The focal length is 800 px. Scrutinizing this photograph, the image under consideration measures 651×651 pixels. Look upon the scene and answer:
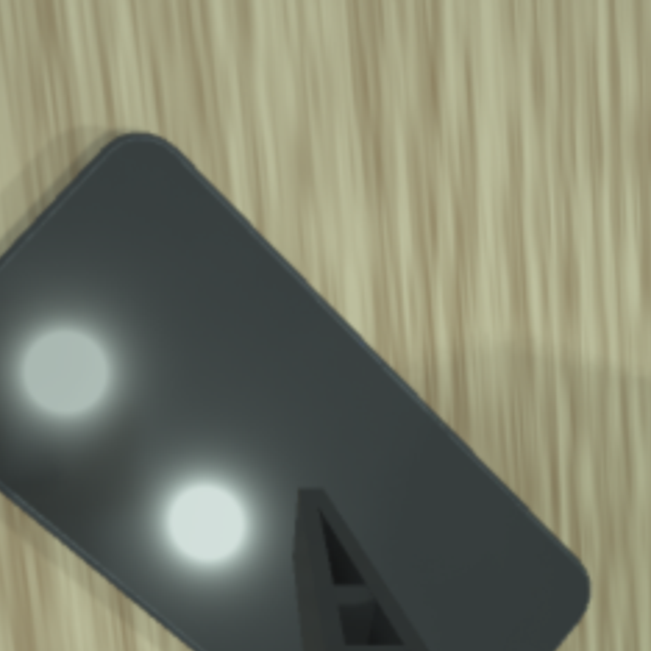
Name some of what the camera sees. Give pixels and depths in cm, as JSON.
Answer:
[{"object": "phone", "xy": [210, 429], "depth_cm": 16.8}]

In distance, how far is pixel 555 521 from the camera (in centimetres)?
20.8

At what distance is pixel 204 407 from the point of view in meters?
0.167

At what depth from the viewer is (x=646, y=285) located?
219 millimetres

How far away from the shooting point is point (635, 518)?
0.217m
